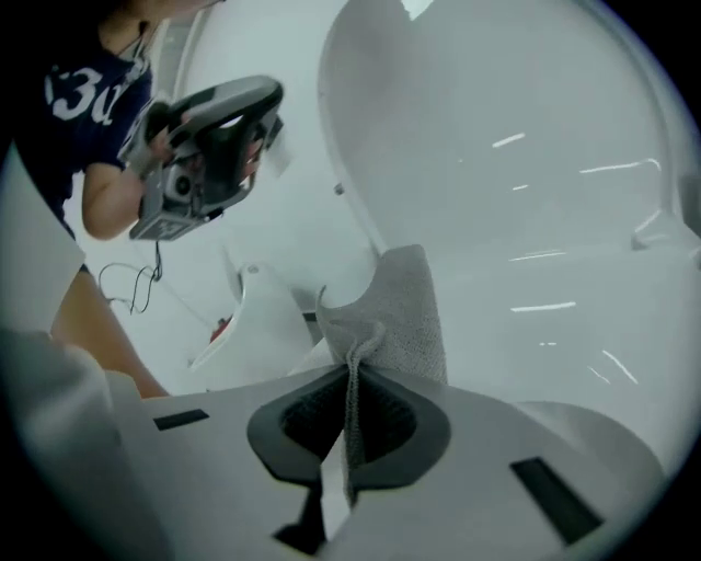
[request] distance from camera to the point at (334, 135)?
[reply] 176 millimetres.
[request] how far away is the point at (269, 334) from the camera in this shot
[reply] 678 millimetres.
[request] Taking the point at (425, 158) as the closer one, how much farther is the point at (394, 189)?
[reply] 30 millimetres.
